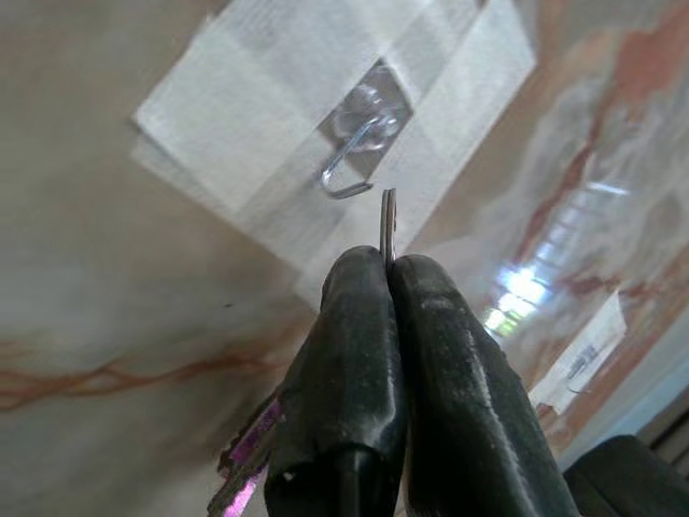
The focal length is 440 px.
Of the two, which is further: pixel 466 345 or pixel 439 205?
pixel 439 205

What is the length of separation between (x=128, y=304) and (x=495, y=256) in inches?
5.33

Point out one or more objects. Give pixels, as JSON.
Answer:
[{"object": "key ring", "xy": [388, 221]}]

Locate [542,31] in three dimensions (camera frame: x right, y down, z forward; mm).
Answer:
(59, -65, 127)

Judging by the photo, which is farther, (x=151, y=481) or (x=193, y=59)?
(x=151, y=481)

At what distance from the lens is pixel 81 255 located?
0.086 metres

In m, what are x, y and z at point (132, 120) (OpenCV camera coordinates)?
(-0.038, -0.024, 0.080)

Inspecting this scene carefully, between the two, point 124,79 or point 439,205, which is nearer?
point 124,79

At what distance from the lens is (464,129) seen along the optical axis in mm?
129

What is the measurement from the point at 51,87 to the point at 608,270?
28.3 centimetres

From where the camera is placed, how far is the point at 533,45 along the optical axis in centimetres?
12.8

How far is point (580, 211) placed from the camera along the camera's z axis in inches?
7.81

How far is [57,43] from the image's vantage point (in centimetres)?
6.9

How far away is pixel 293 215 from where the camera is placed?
11.0 cm

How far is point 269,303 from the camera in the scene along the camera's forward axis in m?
0.119

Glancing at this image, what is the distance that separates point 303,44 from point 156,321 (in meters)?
0.070

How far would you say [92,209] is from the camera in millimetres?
83

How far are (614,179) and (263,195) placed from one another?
0.178 m
